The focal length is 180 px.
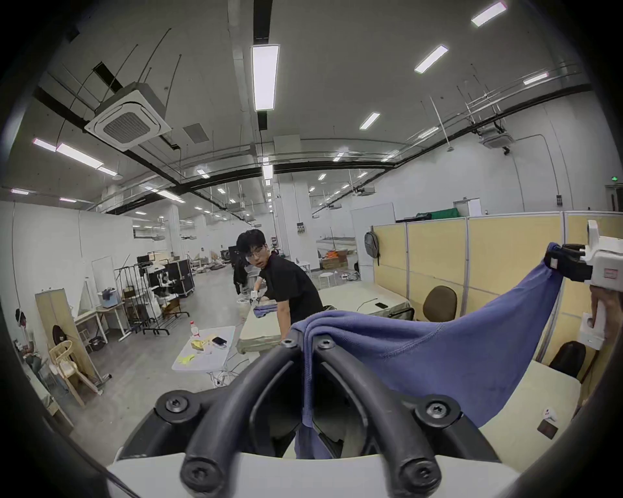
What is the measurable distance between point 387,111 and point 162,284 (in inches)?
355.47

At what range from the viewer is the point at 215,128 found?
4.33 metres

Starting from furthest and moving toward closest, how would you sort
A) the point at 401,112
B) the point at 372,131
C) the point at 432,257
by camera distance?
the point at 372,131 → the point at 401,112 → the point at 432,257

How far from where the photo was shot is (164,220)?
224.13 inches

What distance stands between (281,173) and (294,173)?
0.46 m

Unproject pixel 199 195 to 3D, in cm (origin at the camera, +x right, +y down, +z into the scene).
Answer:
(-415.0, -202.1, 579.8)

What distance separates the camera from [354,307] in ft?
6.81

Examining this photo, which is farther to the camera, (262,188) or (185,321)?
(262,188)

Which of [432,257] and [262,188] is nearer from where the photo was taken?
[432,257]

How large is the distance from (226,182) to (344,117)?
4442mm

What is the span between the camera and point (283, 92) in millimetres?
3649

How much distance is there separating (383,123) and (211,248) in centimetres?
823.5

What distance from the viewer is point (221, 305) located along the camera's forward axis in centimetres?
421.0

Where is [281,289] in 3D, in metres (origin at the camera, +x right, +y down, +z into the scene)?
(-0.196, 0.254, 1.165)

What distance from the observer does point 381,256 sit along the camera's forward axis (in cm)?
297.7

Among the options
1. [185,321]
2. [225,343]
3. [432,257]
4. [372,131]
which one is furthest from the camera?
[372,131]

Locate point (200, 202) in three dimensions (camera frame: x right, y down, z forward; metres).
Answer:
(-4.485, -1.904, 6.392)

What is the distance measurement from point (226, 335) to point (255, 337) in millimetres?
413

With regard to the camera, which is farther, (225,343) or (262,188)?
(262,188)

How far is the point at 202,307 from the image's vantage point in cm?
408.6

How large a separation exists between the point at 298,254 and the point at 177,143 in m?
5.73

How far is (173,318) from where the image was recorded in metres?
3.39

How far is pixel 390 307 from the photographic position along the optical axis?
188.4cm
